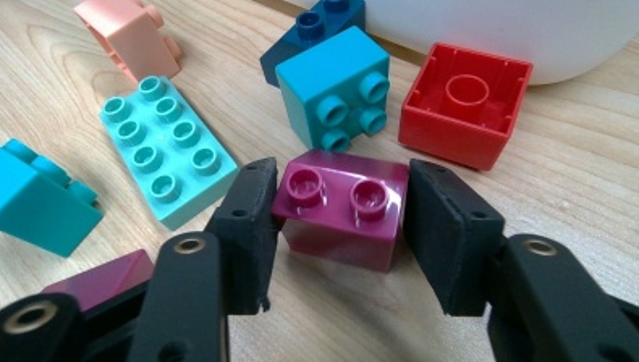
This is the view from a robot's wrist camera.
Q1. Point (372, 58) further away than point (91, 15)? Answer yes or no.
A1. No

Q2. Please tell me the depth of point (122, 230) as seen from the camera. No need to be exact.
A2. 124 millimeters

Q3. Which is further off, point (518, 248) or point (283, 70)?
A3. Point (283, 70)

